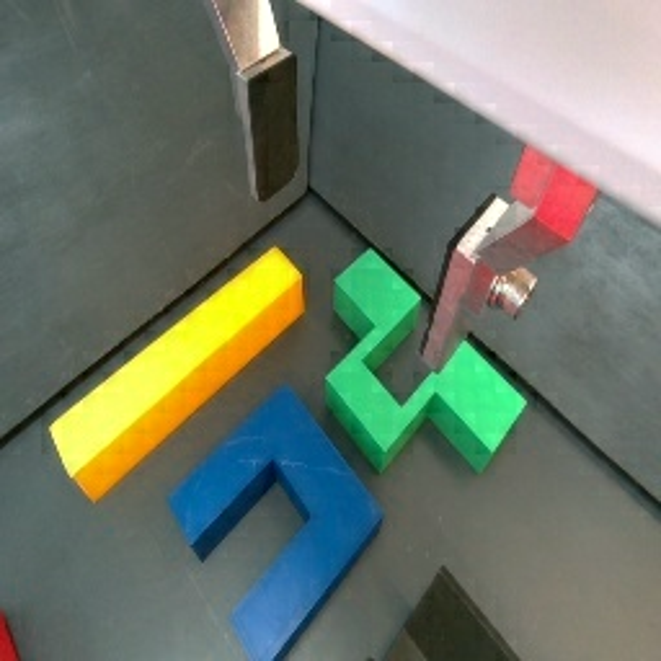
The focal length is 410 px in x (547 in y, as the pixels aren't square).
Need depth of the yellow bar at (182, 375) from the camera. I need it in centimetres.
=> I'd estimate 29.4 cm.
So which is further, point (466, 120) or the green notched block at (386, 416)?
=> I'd go with point (466, 120).
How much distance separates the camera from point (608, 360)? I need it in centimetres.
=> The camera is 30.1 cm from point (608, 360).
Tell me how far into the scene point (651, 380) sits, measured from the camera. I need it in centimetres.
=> It's roughly 28.7 cm from the lens.
